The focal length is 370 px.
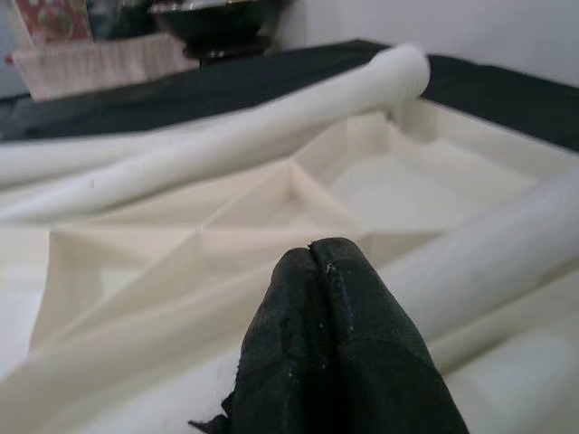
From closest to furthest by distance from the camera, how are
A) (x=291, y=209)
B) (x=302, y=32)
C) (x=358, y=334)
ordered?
(x=358, y=334) → (x=291, y=209) → (x=302, y=32)

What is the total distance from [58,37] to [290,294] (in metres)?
1.267

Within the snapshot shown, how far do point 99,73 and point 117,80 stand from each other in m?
0.048

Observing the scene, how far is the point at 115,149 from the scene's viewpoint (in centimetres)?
30.2

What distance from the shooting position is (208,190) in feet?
0.890

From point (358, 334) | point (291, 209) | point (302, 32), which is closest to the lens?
point (358, 334)

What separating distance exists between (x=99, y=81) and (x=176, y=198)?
40.85 inches

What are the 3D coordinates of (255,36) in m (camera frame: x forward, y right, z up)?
(0.970, -0.107, 0.473)

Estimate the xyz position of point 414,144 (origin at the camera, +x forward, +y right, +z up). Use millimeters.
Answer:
(311, 100, 60)

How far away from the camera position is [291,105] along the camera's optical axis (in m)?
0.307

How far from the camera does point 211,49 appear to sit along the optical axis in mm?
940

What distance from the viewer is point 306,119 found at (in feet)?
1.006

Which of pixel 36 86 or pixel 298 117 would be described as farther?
pixel 36 86

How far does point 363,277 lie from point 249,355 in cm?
2.6

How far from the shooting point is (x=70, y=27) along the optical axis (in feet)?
3.340

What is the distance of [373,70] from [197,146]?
164mm

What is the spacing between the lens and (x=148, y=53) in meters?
1.101

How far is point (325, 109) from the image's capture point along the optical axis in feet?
1.018

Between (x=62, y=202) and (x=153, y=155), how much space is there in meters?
0.072

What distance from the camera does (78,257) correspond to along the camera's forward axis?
0.768 ft

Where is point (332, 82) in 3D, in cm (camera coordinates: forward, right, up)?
(31.7, 3.1, 11.5)

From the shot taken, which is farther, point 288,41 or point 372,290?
point 288,41
